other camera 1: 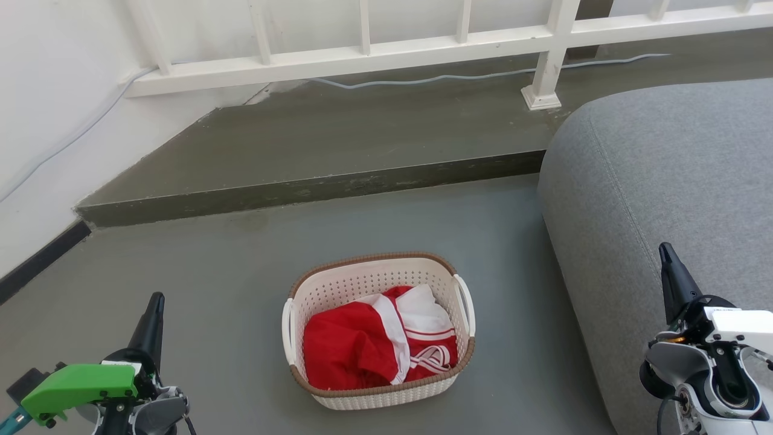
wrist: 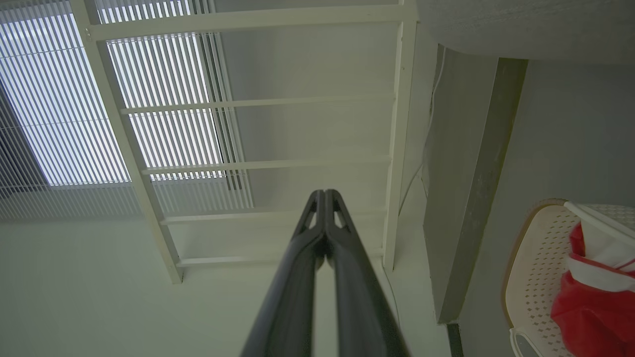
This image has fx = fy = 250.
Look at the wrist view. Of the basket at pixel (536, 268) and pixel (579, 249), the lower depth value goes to pixel (579, 249).
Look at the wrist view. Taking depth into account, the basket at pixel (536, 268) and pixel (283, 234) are 791 mm apart.
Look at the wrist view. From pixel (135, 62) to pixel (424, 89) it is 877 mm.
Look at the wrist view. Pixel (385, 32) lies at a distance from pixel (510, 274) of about 652 mm.
